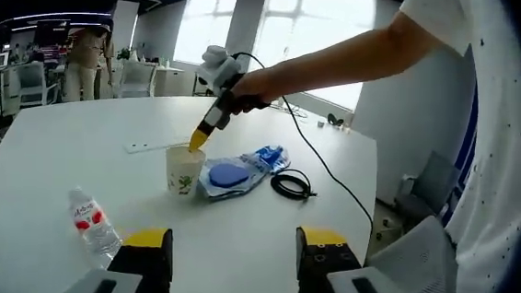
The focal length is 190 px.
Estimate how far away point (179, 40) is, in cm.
416.5
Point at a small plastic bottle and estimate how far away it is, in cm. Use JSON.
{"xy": [101, 238], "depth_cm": 17.2}
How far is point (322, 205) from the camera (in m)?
0.431
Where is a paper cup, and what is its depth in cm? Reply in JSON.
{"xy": [183, 162], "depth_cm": 30.6}
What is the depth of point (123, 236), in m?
0.236
